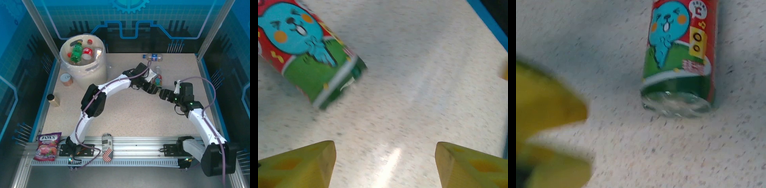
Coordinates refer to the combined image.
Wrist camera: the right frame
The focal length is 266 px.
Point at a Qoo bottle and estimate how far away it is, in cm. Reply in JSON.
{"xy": [679, 38], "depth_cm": 20.2}
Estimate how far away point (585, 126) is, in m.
0.30
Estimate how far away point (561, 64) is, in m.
0.34
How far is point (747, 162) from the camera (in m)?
0.21
